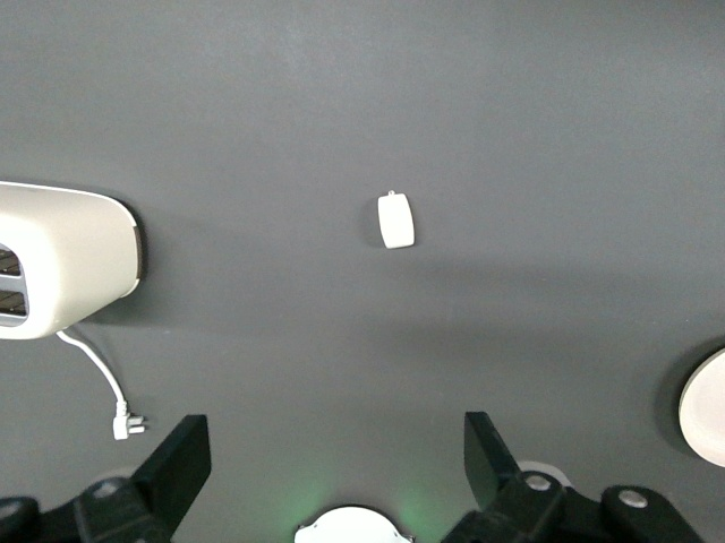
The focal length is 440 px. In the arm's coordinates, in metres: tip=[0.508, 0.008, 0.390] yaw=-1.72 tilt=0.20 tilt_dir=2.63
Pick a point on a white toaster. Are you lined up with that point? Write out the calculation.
White toaster: pixel (61, 260)
Where the gripper would land: (379, 238)
Offset right in the image ≈ -0.302 m
Offset up in the image ≈ 0.010 m (measured parallel to the ground, though from here the point appears below the landing spot)
Image right, in the arm's axes = (cos(yaw), sin(yaw)) = (cos(-1.72), sin(-1.72)) = (-0.149, -0.989)
Image up, in the arm's axes = (-sin(yaw), cos(yaw)) = (0.989, -0.149)
Move = offset right * image right + offset up * image up = -0.302 * (-0.149, -0.989) + 0.010 * (0.989, -0.149) = (0.055, 0.297) m
New position = tip + move = (0.508, 0.008) + (0.055, 0.297) = (0.563, 0.305) m
Length of the move = sqrt(0.055^2 + 0.297^2) = 0.302 m
Lined up (within 0.02 m)? 0.302 >= 0.02, so no
